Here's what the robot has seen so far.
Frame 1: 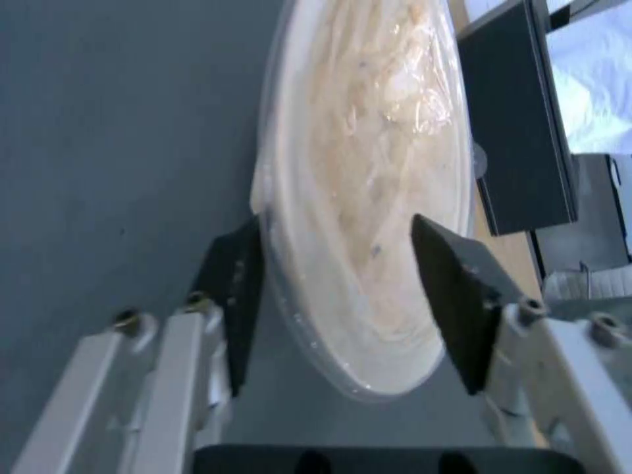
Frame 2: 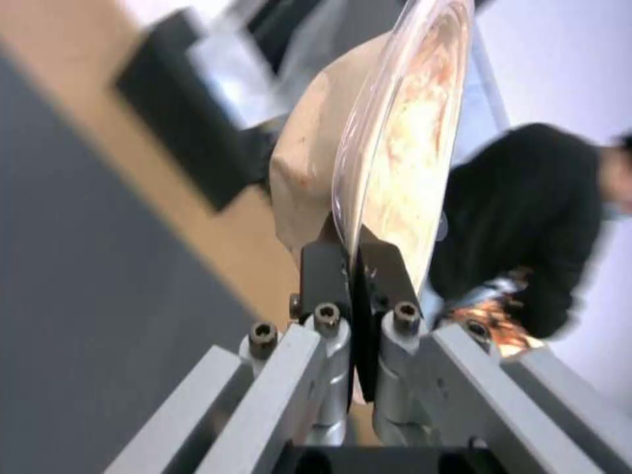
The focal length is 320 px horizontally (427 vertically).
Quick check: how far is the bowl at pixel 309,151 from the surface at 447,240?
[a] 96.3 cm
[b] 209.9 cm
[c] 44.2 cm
a
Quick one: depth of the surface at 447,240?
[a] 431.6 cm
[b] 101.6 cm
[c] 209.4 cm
b
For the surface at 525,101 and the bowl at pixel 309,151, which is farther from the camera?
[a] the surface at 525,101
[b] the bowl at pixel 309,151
a
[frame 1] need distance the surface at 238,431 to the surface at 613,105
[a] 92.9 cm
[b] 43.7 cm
b
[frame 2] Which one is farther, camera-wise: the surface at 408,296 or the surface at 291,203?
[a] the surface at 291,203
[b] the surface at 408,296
a
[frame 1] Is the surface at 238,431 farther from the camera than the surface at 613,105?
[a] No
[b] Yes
a
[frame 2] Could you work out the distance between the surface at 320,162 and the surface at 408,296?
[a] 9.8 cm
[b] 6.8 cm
b
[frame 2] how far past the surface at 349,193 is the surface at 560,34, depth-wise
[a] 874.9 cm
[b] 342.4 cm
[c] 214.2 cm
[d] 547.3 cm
c
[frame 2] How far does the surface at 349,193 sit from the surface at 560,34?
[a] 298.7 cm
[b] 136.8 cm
a
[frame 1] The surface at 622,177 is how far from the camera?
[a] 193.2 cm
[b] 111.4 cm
a
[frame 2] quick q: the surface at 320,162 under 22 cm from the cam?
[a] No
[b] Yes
b
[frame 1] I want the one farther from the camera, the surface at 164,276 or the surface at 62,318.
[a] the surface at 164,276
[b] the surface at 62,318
a
